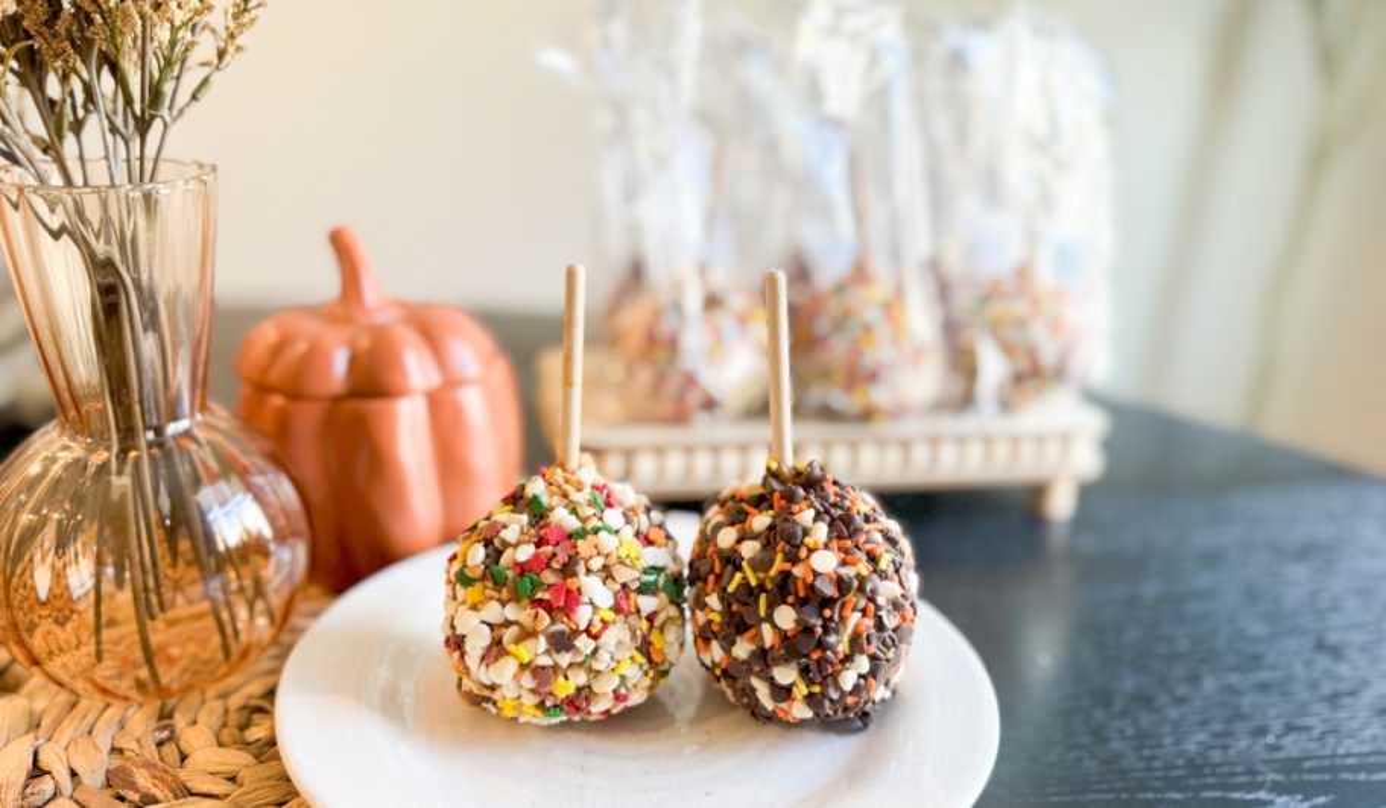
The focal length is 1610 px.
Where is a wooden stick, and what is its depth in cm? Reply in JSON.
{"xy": [572, 369], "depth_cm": 60.9}
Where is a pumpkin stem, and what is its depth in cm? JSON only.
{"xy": [356, 274], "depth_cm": 72.3}
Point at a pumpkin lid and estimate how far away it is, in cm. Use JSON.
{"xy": [363, 340], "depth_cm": 70.6}
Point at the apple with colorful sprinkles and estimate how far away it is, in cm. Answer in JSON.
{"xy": [566, 585], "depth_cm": 58.6}
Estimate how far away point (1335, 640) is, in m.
0.750
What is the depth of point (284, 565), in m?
0.653
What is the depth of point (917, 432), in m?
0.847
